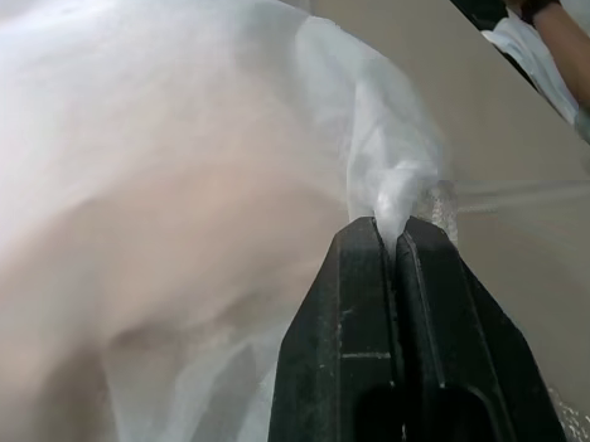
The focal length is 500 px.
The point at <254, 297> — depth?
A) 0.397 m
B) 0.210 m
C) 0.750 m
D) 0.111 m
D)
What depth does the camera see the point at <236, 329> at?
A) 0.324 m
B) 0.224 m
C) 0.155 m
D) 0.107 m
D)
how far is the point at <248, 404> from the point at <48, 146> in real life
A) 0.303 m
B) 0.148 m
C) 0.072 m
C)
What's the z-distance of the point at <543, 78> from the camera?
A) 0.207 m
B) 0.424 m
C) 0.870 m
C)
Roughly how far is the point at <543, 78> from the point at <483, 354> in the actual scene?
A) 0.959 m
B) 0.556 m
A)
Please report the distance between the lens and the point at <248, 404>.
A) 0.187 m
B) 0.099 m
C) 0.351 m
B)
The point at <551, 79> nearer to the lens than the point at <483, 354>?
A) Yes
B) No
B)
